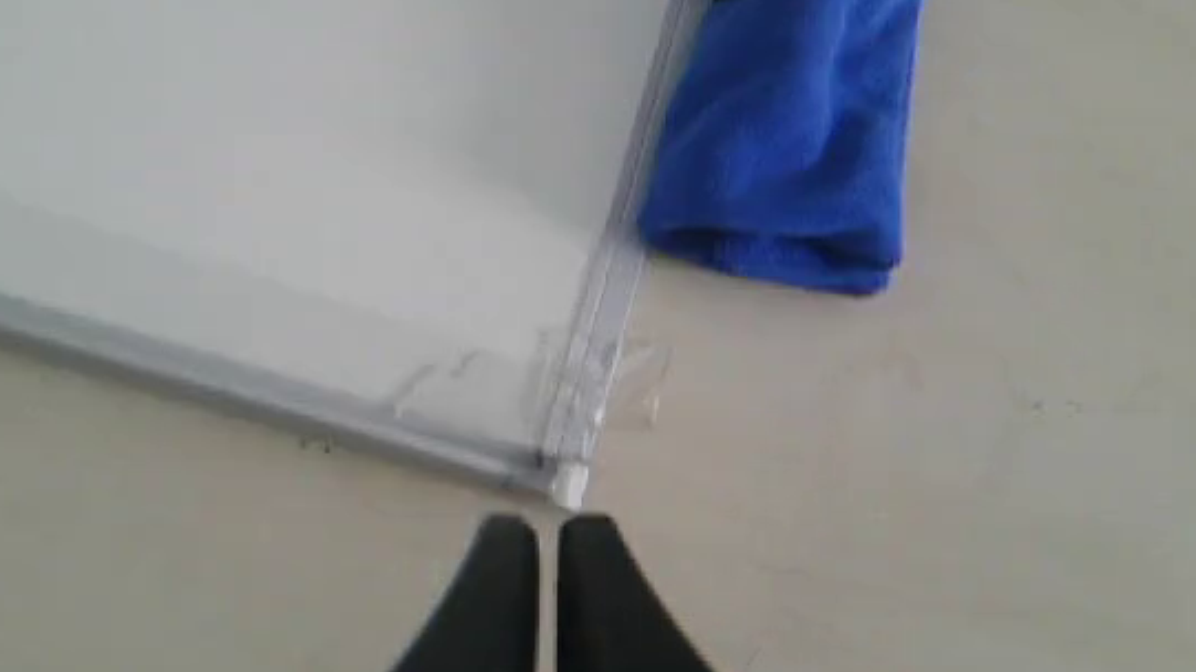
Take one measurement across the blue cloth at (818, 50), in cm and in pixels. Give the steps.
Real size: about 6.9 cm
Endpoints: (701, 29), (912, 68)
Size in pixels = sqrt((912 - 701)^2 + (68 - 29)^2) = 215 px
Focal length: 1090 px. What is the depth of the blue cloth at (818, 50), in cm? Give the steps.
Distance from the camera = focal length * real size / size in pixels = 1090 * 6.9 / 215 = 35.0 cm
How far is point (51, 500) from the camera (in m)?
0.305
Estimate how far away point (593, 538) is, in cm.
11.2
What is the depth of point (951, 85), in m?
0.383
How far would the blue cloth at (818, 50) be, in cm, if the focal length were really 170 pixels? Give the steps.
Distance from the camera = focal length * real size / size in pixels = 170 * 6.9 / 215 = 5.5 cm
